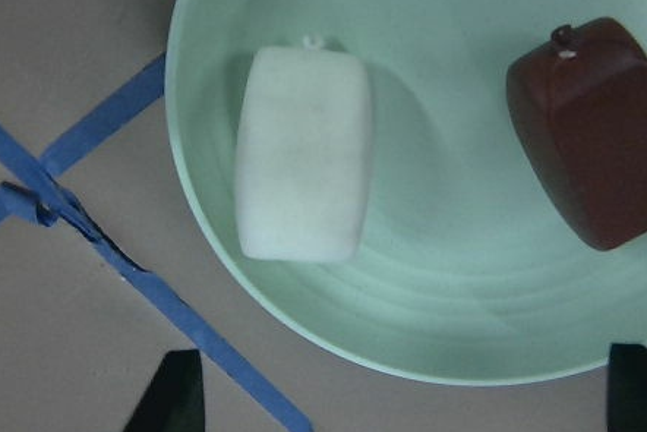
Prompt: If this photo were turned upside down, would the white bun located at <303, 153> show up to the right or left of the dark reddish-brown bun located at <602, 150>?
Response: right

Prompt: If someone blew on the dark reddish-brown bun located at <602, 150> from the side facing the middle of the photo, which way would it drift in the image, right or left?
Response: right

